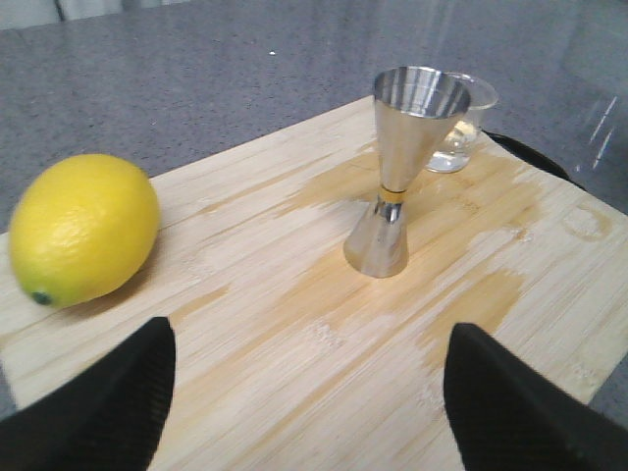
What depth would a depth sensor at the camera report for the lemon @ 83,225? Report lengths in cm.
22.2 centimeters
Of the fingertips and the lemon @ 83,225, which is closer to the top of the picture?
the lemon @ 83,225
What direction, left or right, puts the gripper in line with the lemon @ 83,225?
left
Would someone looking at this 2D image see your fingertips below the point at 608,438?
no
